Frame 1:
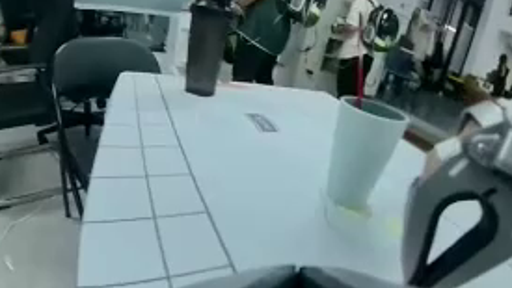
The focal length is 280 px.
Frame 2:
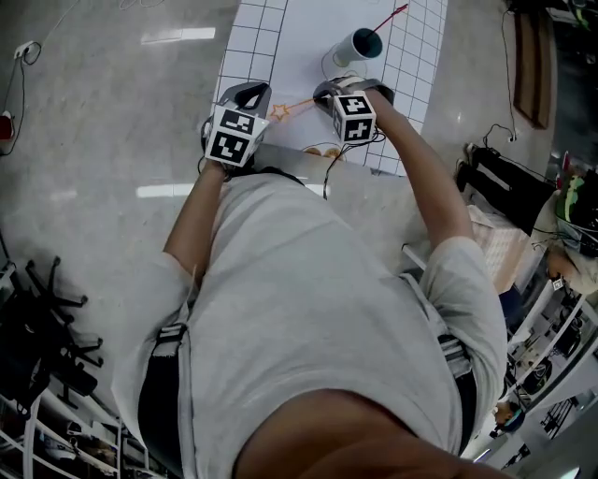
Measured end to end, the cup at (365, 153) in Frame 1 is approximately 14.5 centimeters.
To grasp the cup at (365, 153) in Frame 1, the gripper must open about 6.8 centimeters.
